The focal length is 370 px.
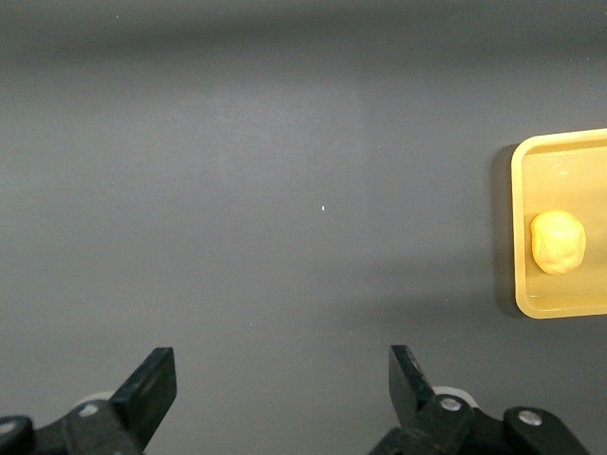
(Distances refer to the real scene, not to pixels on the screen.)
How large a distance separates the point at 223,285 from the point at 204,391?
187 millimetres

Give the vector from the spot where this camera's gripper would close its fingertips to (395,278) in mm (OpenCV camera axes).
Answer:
(148, 9, 400)

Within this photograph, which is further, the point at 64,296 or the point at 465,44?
the point at 64,296

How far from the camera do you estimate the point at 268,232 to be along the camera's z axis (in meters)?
0.57

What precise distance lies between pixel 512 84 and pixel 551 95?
0.186 feet

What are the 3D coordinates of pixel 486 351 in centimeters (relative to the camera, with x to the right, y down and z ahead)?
(28.0, 18.7, 56.9)

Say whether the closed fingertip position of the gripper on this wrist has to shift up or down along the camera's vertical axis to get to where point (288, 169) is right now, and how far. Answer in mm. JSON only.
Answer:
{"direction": "up", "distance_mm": 156}

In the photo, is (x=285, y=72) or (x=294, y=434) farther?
(x=294, y=434)

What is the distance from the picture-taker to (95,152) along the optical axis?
56.9 cm

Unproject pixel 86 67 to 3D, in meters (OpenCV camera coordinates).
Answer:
(-0.334, -0.249, 0.554)

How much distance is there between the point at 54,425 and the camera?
107mm

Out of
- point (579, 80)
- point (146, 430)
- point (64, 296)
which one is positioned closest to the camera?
point (146, 430)

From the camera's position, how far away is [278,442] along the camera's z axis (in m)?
0.61

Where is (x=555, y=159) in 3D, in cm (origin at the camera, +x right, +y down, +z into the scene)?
(35.9, -10.4, 52.5)

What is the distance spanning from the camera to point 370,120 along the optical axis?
0.54 metres

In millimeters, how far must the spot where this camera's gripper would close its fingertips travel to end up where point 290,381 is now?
469

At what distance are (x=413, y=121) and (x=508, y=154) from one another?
0.15 meters

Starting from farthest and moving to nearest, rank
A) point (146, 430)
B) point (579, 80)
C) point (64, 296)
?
point (64, 296) > point (579, 80) > point (146, 430)

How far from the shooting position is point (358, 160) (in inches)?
21.49

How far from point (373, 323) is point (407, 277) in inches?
3.56

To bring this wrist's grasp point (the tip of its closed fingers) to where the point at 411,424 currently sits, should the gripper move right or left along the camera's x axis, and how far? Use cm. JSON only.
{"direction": "right", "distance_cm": 4.2}

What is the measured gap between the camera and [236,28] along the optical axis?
53.4 cm

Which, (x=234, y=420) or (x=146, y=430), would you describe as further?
(x=234, y=420)

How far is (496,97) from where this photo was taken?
0.52 metres

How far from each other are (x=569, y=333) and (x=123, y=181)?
728 mm

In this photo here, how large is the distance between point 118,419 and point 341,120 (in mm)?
500

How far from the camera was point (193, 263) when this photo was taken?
0.58 m
